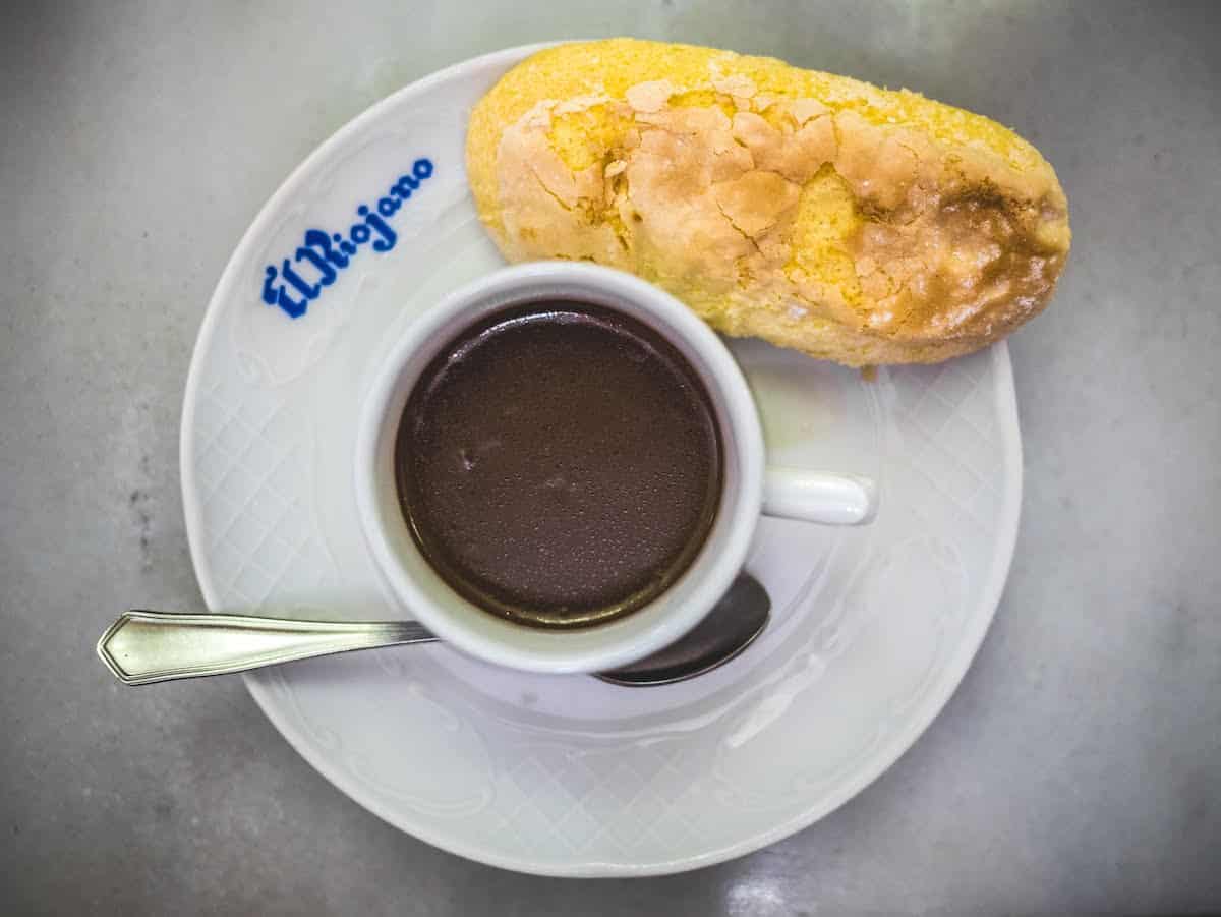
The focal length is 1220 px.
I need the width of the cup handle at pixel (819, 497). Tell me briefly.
Approximately 0.9 centimeters.
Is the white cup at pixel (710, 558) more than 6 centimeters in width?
Yes.
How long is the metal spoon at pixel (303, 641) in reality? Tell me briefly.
It's 13.4 centimeters long.
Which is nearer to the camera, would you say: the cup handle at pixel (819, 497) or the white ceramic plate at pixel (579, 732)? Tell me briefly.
The cup handle is closest.
